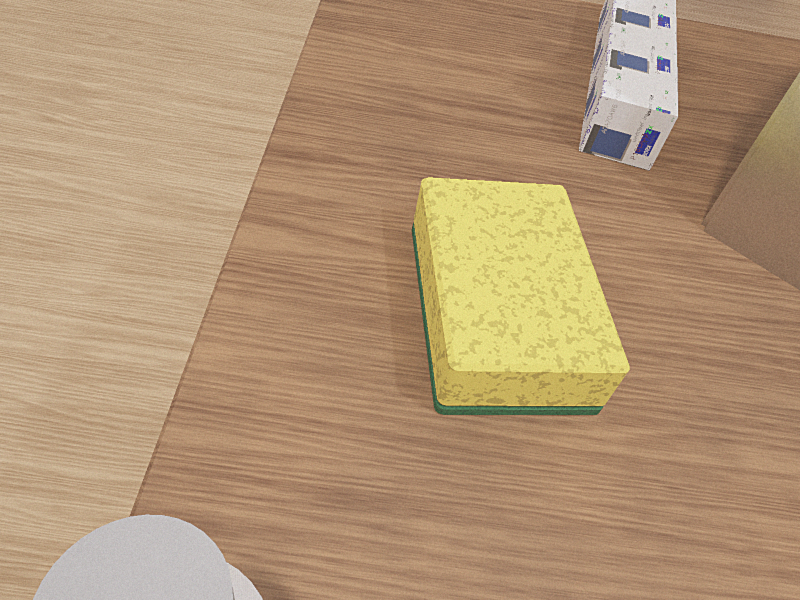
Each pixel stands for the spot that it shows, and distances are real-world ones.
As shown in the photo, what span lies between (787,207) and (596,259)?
9.4 centimetres

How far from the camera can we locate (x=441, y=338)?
0.25m

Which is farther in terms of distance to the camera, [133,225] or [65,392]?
[133,225]

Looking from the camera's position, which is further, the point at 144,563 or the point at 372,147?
the point at 372,147

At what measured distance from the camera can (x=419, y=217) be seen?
30.6 cm

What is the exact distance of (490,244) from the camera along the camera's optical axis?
280mm

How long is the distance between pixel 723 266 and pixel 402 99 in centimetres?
20.6

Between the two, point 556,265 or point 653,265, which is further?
point 653,265

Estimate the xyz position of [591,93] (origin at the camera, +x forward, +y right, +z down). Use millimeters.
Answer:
(414, 120, -129)

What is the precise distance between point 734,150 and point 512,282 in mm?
239

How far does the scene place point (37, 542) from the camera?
84.4 cm

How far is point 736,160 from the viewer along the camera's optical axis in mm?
410

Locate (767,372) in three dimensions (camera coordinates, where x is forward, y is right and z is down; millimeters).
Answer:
(299, 166, 33)

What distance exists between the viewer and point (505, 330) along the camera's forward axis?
25.0 cm

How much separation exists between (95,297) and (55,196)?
0.27 m

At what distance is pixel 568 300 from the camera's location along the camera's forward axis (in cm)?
26.5

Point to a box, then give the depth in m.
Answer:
(632, 82), 0.377 m

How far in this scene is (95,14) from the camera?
1679mm
